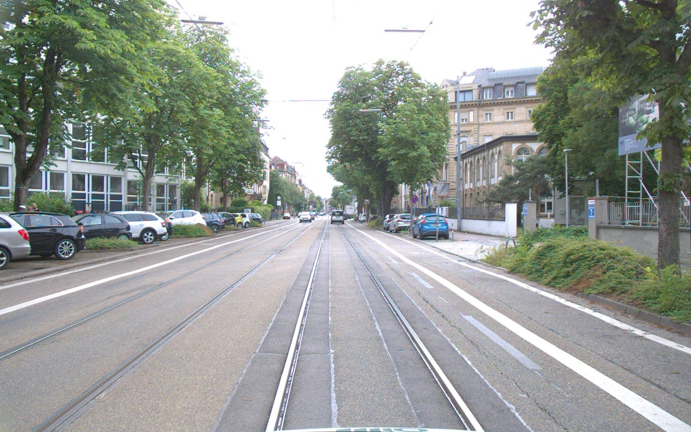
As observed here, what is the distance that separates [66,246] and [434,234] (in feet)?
68.8

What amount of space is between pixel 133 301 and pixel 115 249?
13.0 meters

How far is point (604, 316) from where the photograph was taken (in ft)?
29.3

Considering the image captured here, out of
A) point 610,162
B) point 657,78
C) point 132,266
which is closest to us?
point 657,78

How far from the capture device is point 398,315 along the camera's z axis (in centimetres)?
876

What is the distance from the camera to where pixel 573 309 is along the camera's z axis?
9555 millimetres

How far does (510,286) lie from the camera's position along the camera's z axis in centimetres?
1227

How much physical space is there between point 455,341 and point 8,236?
1308 cm

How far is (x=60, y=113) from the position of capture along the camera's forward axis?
77.1ft

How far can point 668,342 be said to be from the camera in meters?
7.21

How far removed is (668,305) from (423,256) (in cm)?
1197

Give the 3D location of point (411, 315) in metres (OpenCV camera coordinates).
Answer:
(0.90, 1.46, 8.66)

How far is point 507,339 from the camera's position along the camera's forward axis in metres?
7.05

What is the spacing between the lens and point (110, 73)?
21.8 meters

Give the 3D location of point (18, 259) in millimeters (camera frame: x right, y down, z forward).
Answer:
(-8765, 1179, 15294)

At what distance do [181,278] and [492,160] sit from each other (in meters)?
48.7

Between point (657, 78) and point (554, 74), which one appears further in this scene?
point (554, 74)

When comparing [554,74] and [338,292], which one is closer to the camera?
[338,292]

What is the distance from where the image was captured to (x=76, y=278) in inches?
541

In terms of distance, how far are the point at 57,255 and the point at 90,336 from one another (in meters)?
12.3

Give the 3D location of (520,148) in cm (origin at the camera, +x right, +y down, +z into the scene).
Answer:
(1539, -556, 5286)

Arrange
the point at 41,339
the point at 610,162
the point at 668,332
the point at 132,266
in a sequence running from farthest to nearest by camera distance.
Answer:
the point at 610,162 > the point at 132,266 > the point at 668,332 > the point at 41,339

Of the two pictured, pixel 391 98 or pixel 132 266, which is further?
pixel 391 98
